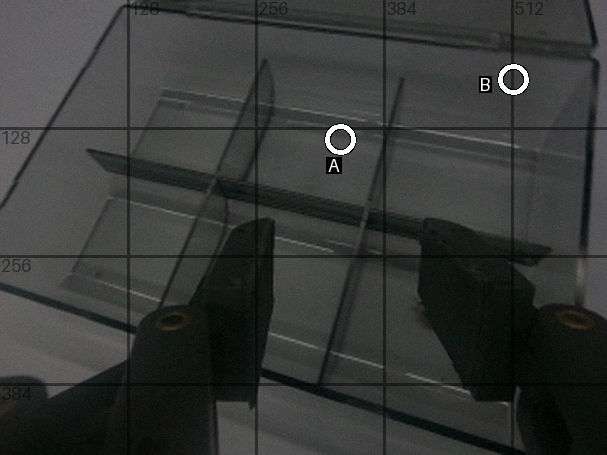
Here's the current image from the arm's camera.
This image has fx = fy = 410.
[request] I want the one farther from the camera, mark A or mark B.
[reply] mark A
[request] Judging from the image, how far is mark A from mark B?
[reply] 7.2 centimeters
